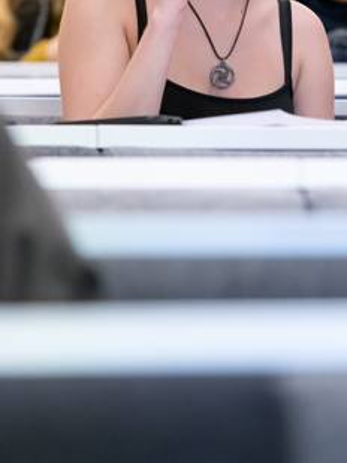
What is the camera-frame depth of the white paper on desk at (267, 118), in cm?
442.6
